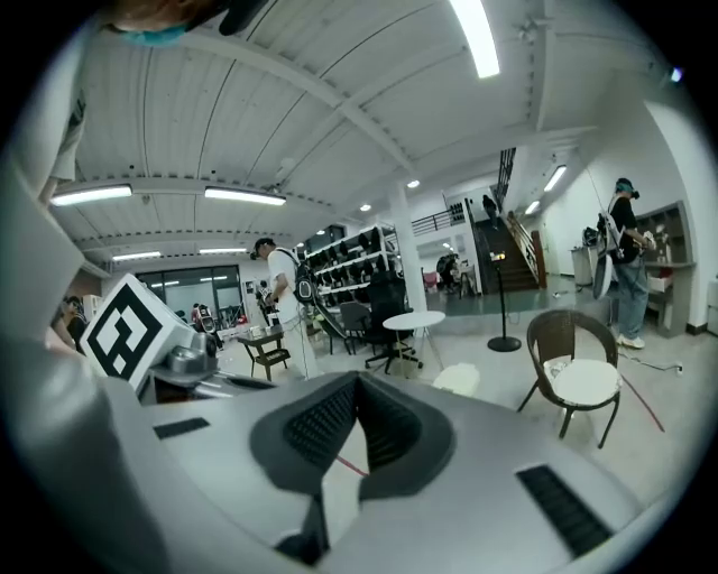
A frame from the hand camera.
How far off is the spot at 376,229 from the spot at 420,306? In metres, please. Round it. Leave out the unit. 1.4
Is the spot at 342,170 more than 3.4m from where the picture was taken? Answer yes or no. no
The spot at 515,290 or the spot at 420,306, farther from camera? spot at 515,290
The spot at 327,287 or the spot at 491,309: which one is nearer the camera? spot at 491,309
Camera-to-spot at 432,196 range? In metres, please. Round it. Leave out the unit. 7.5
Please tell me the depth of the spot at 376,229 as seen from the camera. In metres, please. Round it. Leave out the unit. 2.4
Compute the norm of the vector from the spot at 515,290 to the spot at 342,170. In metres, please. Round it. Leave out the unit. 4.5
